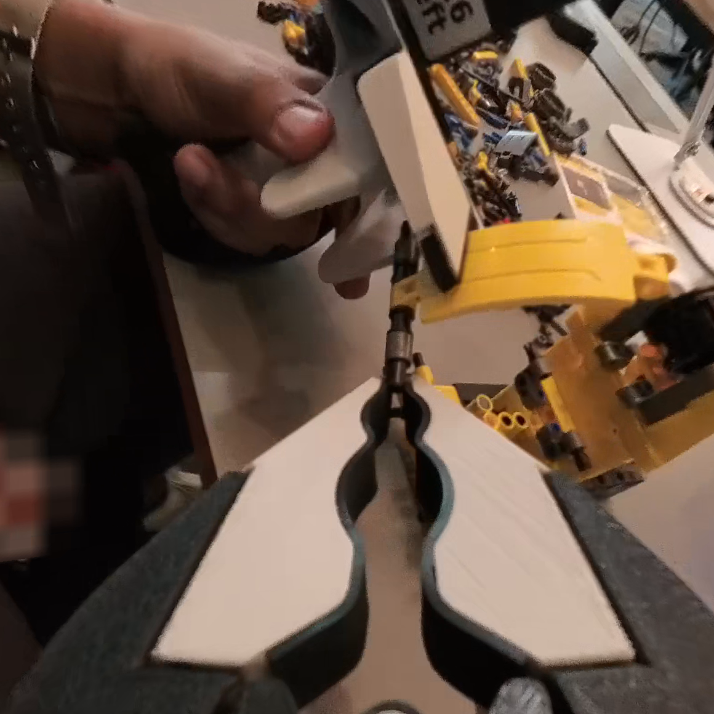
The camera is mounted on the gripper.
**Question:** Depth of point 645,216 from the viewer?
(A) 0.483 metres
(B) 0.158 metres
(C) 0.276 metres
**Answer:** (A)

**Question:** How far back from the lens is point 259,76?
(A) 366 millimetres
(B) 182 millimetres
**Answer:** (B)

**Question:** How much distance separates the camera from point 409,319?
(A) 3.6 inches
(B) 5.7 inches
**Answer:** (B)

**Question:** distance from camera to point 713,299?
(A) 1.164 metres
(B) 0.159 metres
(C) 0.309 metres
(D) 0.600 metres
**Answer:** (B)

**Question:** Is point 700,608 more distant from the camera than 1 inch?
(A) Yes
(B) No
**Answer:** (A)

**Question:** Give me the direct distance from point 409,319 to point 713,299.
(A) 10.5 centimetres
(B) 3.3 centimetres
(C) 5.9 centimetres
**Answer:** (A)

